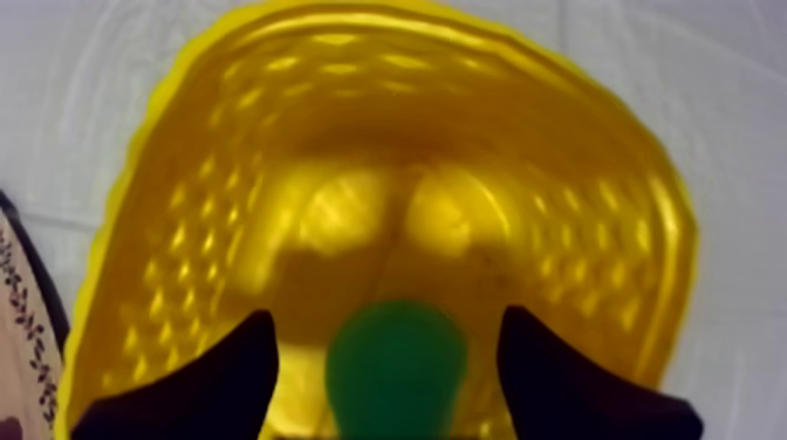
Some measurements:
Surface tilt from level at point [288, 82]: 81°
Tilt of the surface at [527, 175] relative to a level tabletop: 77°
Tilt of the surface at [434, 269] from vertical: 89°
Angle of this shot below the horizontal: 86°
